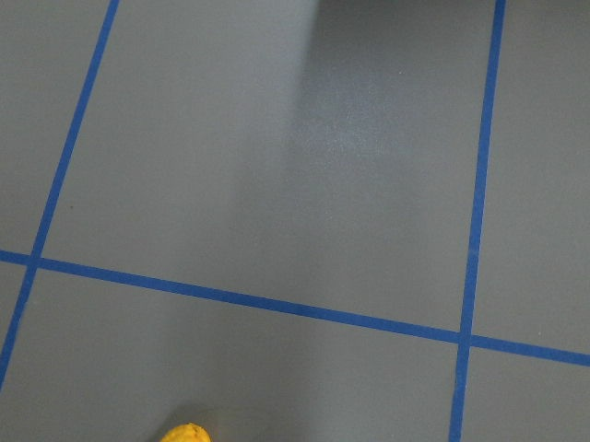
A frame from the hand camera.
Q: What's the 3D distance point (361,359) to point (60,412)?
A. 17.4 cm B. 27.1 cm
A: B
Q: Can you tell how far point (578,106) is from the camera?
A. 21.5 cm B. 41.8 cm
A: B
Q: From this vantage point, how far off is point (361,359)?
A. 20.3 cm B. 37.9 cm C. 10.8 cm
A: B
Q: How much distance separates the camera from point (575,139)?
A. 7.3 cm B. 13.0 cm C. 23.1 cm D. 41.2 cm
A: D
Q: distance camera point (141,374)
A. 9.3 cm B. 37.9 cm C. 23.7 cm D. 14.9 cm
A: B
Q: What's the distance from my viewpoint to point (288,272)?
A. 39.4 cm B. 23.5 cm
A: A
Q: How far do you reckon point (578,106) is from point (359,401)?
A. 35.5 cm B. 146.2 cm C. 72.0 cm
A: A
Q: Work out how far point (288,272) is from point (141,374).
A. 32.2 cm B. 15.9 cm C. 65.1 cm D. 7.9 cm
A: B
